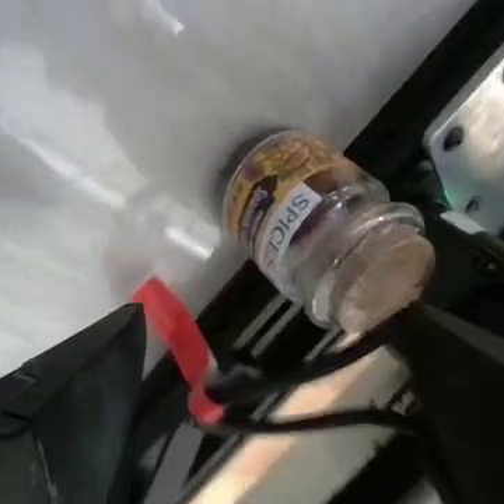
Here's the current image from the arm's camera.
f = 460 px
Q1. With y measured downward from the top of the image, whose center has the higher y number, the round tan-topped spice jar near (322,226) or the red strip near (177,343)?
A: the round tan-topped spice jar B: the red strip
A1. B

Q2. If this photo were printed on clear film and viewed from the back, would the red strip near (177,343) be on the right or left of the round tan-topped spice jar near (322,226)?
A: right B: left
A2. A

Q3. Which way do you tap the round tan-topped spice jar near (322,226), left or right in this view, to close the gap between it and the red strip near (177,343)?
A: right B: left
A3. B

